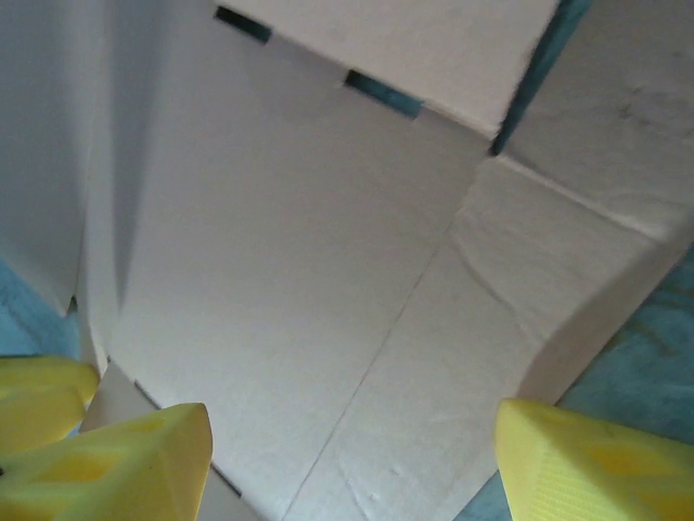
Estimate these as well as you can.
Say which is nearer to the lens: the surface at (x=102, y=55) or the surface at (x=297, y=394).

surface at (x=297, y=394)

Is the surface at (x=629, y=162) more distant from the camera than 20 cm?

no

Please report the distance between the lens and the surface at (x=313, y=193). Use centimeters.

11.6

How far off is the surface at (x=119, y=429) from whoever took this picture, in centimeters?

7.7

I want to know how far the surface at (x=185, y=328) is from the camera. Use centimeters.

16.0

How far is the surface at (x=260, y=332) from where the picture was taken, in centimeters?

13.7

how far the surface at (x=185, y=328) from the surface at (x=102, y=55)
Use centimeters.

11.0

